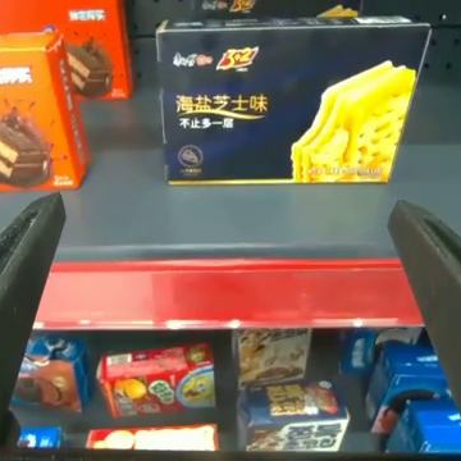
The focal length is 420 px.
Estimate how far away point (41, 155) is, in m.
0.291
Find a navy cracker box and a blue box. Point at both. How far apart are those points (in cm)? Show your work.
Navy cracker box: at (286, 90), depth ≈ 26.0 cm
Blue box: at (407, 378), depth ≈ 50.3 cm
Gap in the image plane ≈ 33.2 cm
Depth gap = 50.3 - 26.0 = 24.3 cm
Distance = √(gap in the image plane² + depth gap²) = √(33.2² + 24.3²) = 41.1 cm
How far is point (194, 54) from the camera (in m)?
0.249
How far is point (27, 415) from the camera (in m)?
0.615
